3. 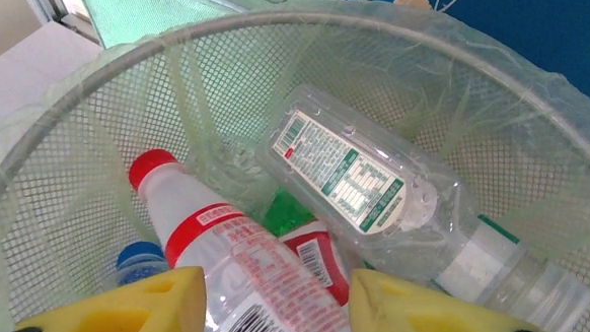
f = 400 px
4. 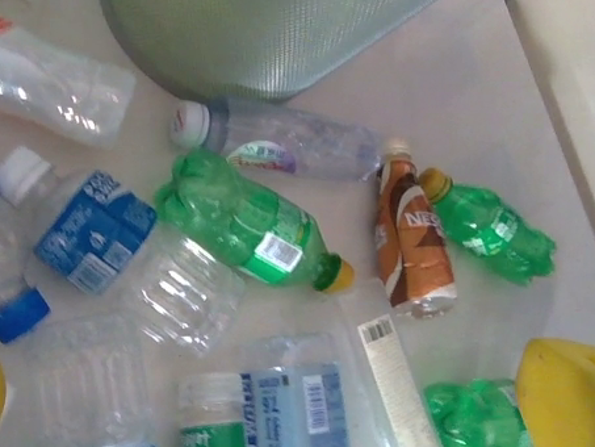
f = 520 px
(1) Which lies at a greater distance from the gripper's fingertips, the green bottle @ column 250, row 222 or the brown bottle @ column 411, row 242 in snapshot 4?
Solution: The brown bottle
